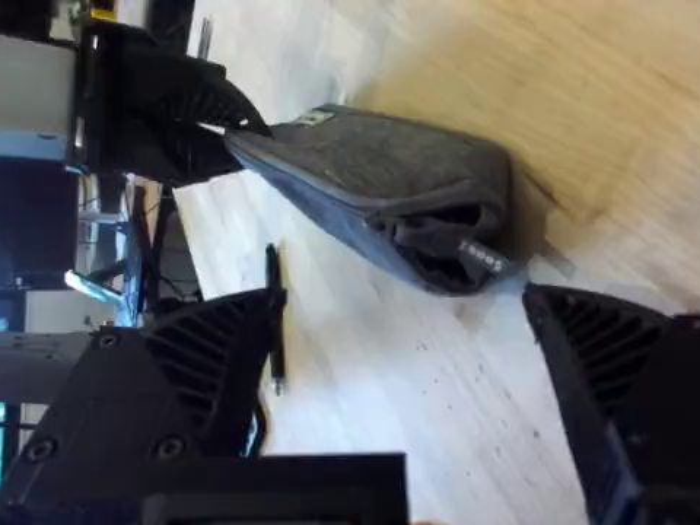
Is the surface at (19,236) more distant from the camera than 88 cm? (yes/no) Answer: Yes.
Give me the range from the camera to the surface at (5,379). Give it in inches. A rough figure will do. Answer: 19 in or so.
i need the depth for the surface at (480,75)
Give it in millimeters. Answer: It's 287 mm away.
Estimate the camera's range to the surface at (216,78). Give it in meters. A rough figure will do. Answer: Somewhere near 0.37 m.
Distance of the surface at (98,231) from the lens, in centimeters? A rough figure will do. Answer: About 267 cm.
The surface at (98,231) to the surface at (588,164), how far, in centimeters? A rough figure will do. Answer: Approximately 277 cm.
